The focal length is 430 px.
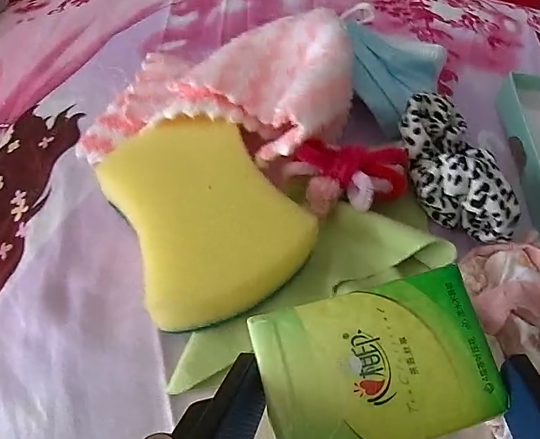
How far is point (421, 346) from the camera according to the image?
101 mm

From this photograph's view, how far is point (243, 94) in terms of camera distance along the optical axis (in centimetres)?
19.8

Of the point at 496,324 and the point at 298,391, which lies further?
the point at 496,324

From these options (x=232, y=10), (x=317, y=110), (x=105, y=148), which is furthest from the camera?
(x=232, y=10)

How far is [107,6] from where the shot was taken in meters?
0.328

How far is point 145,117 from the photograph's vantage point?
0.232 m

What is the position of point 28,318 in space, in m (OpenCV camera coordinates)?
(-0.125, 0.045, 0.186)

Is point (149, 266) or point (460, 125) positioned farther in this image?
point (460, 125)

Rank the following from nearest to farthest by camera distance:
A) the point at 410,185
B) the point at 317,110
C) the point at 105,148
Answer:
the point at 317,110 < the point at 410,185 < the point at 105,148

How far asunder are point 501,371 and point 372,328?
38 millimetres

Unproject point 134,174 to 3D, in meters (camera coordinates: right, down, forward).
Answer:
(-0.062, -0.020, 0.186)

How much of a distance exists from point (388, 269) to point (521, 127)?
0.123m

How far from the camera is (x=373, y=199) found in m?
0.194

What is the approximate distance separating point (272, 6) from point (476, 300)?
0.891 feet

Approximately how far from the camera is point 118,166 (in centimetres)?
19.0

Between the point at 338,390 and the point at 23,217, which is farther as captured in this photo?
the point at 23,217

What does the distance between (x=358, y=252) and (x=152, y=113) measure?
0.141 metres

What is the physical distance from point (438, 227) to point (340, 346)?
0.122 metres

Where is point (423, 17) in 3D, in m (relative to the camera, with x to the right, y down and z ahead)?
(0.116, -0.170, 0.306)

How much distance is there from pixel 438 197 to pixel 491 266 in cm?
4.0

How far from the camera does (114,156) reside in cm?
19.3

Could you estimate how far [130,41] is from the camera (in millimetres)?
295

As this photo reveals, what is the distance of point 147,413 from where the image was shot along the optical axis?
16.2 cm
